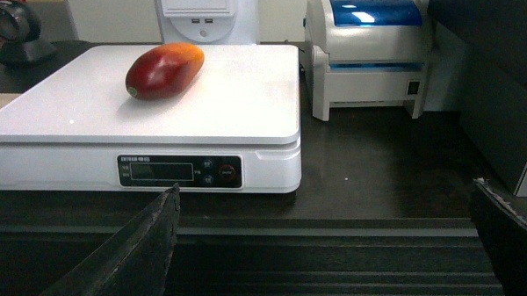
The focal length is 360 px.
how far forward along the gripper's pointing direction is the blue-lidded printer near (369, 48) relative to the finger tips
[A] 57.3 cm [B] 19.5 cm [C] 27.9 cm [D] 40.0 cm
D
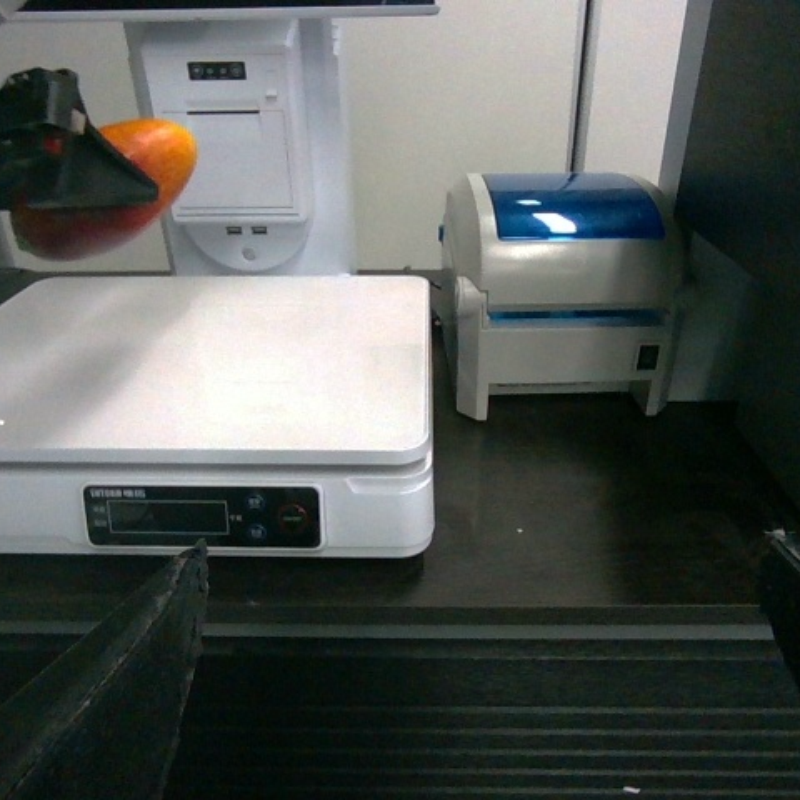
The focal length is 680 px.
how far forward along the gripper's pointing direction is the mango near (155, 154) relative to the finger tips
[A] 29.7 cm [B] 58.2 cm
A
